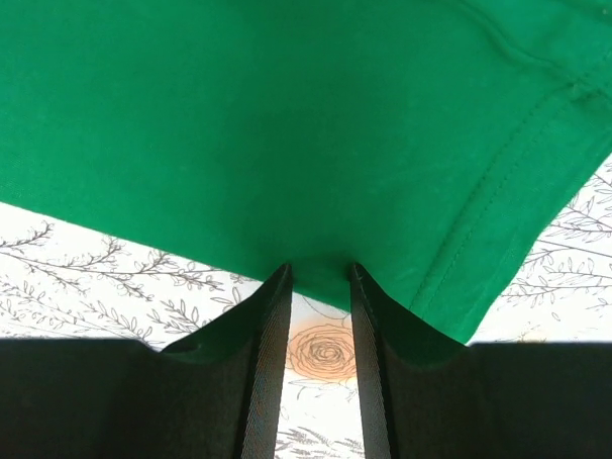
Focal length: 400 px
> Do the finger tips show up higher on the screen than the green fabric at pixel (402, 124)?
no
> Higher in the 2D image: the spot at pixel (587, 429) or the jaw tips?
the jaw tips
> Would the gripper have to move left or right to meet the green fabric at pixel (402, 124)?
right
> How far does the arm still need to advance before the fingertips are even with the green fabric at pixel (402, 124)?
roughly 0.6 inches
